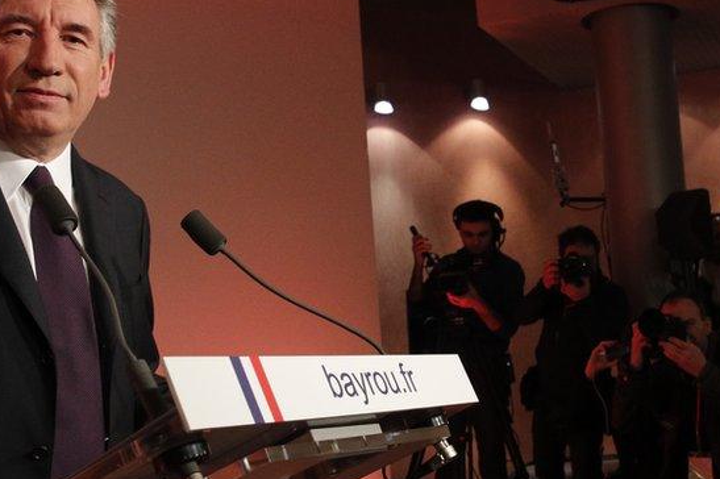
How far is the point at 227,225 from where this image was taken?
428 centimetres

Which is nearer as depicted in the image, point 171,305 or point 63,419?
point 63,419

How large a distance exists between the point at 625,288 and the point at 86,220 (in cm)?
414

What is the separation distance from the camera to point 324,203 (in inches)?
179

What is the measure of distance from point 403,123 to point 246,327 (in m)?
3.38

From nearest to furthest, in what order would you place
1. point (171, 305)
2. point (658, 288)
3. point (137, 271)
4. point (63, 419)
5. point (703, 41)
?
point (63, 419)
point (137, 271)
point (171, 305)
point (658, 288)
point (703, 41)

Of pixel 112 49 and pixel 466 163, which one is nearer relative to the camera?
pixel 112 49

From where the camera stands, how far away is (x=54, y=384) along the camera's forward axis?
1.33m

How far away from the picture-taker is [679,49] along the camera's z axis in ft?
22.2

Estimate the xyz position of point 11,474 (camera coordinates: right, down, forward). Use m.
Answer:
(-0.37, 0.25, 1.28)

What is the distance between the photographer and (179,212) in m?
4.19

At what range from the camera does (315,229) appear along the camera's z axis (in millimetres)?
4497

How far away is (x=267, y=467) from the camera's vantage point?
1.02 meters

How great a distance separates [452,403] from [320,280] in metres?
3.31

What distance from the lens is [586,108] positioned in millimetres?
7684

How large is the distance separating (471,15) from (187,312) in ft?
13.2

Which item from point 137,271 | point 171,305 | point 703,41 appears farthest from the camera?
point 703,41

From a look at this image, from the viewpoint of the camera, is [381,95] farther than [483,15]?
Yes

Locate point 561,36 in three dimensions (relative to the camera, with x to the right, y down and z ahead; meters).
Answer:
(1.00, -1.01, 6.18)

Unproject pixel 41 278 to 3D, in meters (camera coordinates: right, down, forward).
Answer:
(-0.36, 0.04, 1.38)

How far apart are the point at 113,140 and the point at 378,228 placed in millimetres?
3304

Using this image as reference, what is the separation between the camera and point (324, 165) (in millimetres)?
4565

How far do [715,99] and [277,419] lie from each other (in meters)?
7.06
